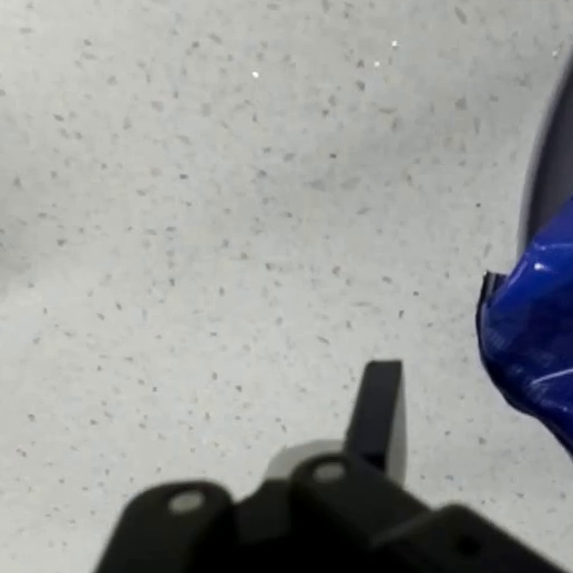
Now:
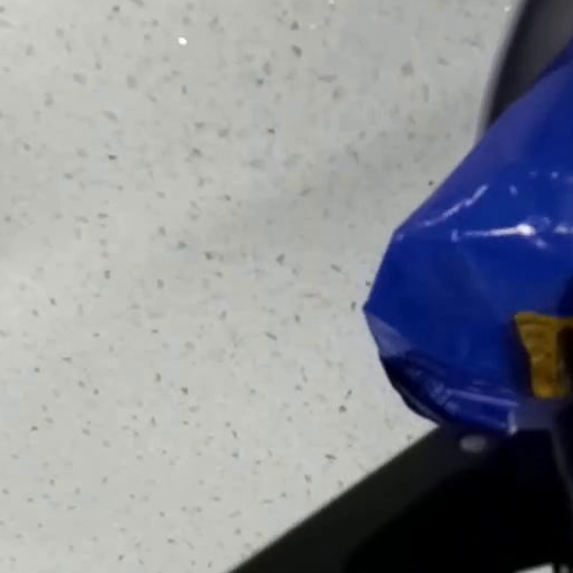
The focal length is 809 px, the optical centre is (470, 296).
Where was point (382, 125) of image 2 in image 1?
[436, 153]
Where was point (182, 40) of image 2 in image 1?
[255, 74]
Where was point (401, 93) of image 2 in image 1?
[455, 125]
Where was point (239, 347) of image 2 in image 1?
[293, 349]
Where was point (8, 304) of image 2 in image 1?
[76, 308]
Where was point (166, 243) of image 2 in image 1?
[229, 254]
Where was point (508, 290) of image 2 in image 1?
moved
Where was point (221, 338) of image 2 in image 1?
[276, 341]
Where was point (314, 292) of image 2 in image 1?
[365, 301]
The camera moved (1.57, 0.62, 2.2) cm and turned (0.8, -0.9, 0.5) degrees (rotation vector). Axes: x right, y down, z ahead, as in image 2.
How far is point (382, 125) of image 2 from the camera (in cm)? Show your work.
In image 1: (436, 153)
Lens distortion: small
Corrected for the turn = (436, 153) rotated by (-0.8, 0.9, -0.5) degrees = (448, 165)
Disparity in x = 448 - 382 = 66 px
Pixels from centre = 448 - 470 = -22 px
Depth = (focal length × move right - pixels from centre × move ahead) / disparity = (809 × 1.57 - (-22) × 2.2) / 66 = (1270.13 - (-48.4)) / 66 = 1318.53 / 66 = 20.0 cm
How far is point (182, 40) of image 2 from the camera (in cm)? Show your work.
In image 1: (255, 74)
Lens distortion: small
Corrected for the turn = (255, 74) rotated by (-0.8, 0.9, -0.5) degrees = (267, 89)
Disparity in x = 267 - 182 = 85 px
Pixels from centre = 267 - 470 = -203 px
Depth = (focal length × move right - pixels from centre × move ahead) / disparity = (809 × 1.57 - (-203) × 2.2) / 85 = (1270.13 - (-446.6)) / 85 = 1716.73 / 85 = 20.2 cm
